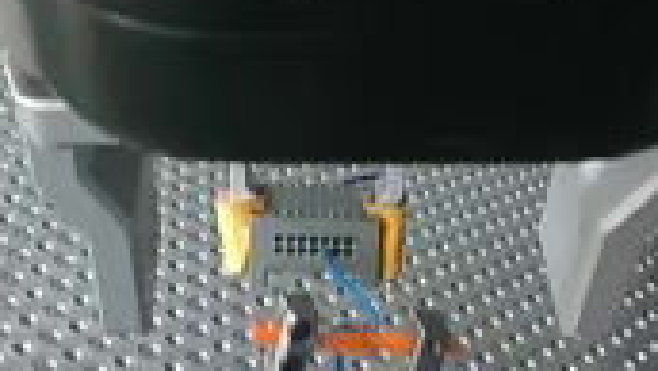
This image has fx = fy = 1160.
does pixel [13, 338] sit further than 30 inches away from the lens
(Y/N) N
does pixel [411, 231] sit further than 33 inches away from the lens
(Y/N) N
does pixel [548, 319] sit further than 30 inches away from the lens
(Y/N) N
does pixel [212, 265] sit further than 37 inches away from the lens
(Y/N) N
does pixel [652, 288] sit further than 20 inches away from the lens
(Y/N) Y
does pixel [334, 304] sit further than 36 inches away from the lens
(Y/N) N
